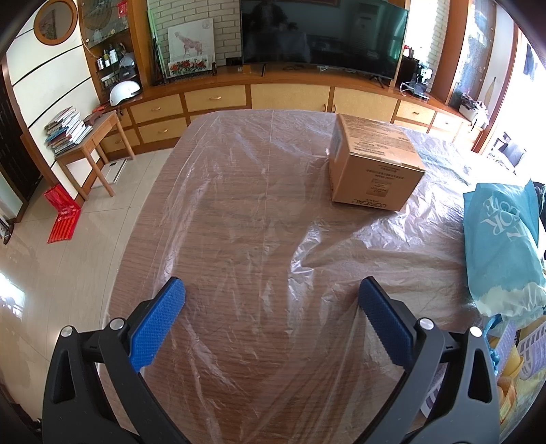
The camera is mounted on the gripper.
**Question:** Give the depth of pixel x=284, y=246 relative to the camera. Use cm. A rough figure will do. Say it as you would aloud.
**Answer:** Twelve centimetres.

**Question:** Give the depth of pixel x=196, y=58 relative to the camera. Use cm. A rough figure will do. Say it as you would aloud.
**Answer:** One hundred fourteen centimetres.

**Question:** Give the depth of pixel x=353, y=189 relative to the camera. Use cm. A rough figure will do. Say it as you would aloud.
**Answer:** Thirteen centimetres.

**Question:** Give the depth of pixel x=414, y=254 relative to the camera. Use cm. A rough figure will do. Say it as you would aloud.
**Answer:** Twelve centimetres.

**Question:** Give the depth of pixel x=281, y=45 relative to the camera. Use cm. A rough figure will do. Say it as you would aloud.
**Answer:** One hundred eight centimetres.

